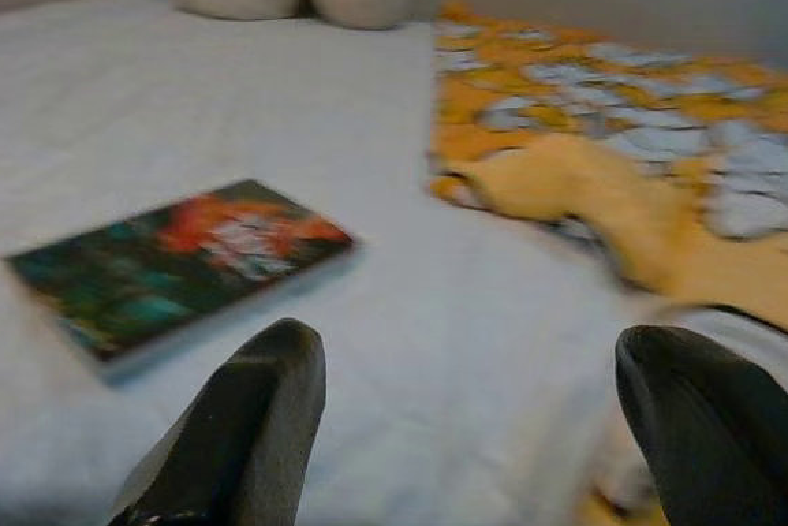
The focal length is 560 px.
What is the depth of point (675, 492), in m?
0.08
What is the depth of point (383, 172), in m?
0.57
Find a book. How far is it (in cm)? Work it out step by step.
Location: (178, 264)
Opposite edges: (56, 319), (340, 227)
Span in pixels = √((340 − 56)² + (319 − 227)²) = 299 px
True span ≈ 19.9 cm
Depth = focal length × true span / span in pixels = 560 × 19.9 / 299 = 37.3 cm
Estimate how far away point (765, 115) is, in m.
0.85
